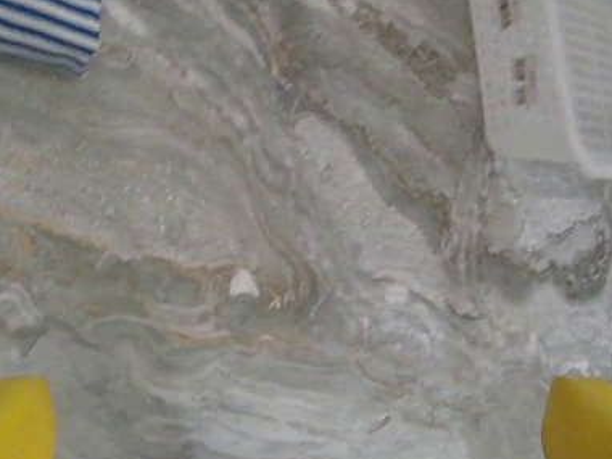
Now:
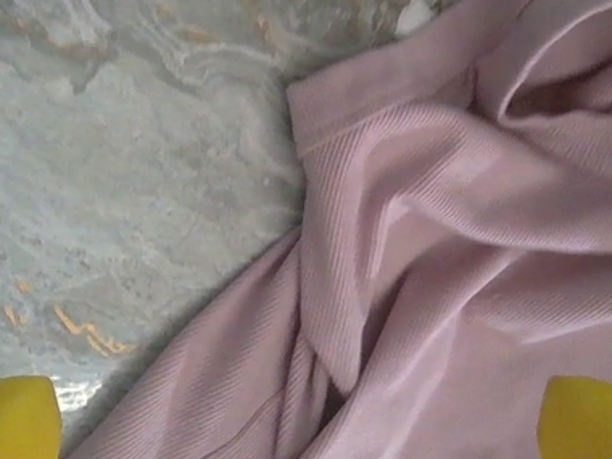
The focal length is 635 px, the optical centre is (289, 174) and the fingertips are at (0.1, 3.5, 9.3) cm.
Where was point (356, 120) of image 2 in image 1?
[201, 355]
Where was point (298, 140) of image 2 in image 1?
[168, 371]
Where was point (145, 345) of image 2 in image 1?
out of view
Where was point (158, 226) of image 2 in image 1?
[74, 439]
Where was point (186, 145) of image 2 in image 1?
[92, 382]
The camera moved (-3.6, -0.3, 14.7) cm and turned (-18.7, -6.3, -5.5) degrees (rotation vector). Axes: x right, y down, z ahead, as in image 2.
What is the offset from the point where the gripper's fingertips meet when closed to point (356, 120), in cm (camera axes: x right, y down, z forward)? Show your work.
In image 1: (201, 355)
Lens distortion: small
Corrected for the turn = (201, 355) rotated by (18.7, 6.3, 5.5) degrees = (267, 137)
Shift in x = 267 - 356 = -89 px
Pixels from centre = 267 - 289 = -22 px
Depth = (focal length * move right - pixels from centre * move ahead) / shift = (635 * (-3.6) - (-22) * 14.7) / (-89) = (-2286 - (-323.4)) / (-89) = -1962.6 / (-89) = 22.1 cm
Right of the camera = (x - centre x) * depth / focal length = (356 - 289) * 22.1 / 635 = 2.3 cm
Down from the camera = (y - centre y) * depth / focal length = (120 - 174) * 22.1 / 635 = -1.9 cm
Offset = (right, down, depth) - fingertips = (2.3, -1.9, 22.1) - (0.1, 3.5, 9.3) = (2.2, -5.4, 12.8) cm
Would the fingertips close on that exact spot? no
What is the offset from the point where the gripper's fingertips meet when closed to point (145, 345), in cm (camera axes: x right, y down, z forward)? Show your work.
In image 1: out of view, so can't triangulate
Estimated depth: about 21.7 cm
Right of the camera = (x - centre x) * depth / focal length = (145 - 289) * 21.7 / 635 = -4.9 cm
Down from the camera = (y - centre y) * depth / focal length = (345 - 174) * 21.7 / 635 = 5.8 cm
Offset = (right, down, depth) - fingertips = (-4.9, 5.8, 21.7) - (0.1, 3.5, 9.3) = (-5.0, 2.3, 12.4) cm
Would the fingertips close on that exact spot? no
